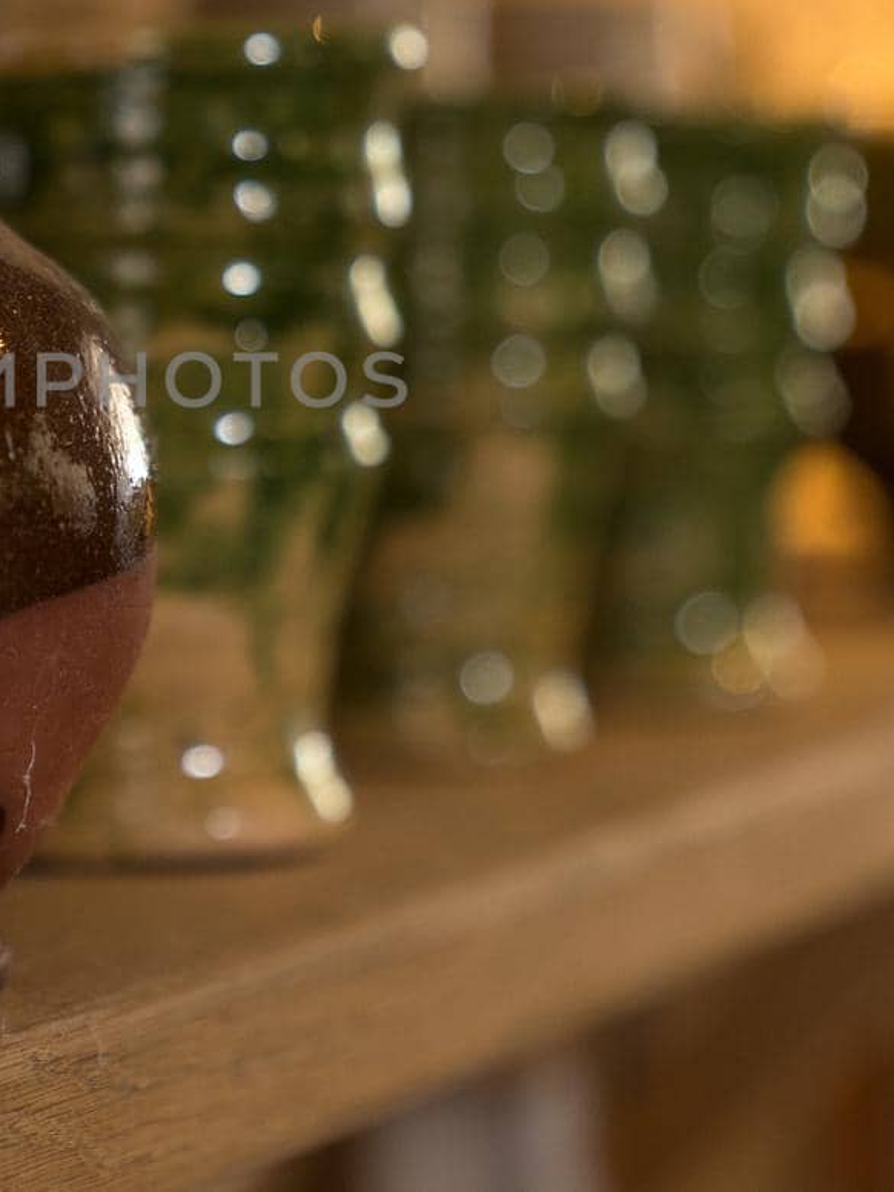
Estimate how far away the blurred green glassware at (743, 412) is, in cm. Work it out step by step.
Opposite edges: (766, 120), (692, 707)
Actual size: about 19.0 cm
Size in pixels = sqrt((766 - 692)^2 + (707 - 120)^2) = 592 px
Focal length: about 2870 px
Distance = focal length * actual size / size in pixels = 2870 * 19.0 / 592 = 92.1 cm
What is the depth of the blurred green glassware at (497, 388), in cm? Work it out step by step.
Opposite edges: (547, 96), (459, 760)
Actual size: about 18.8 cm
Size in pixels = sqrt((547 - 459)^2 + (760 - 96)^2) = 670 px
Distance = focal length * actual size / size in pixels = 2870 * 18.8 / 670 = 80.5 cm
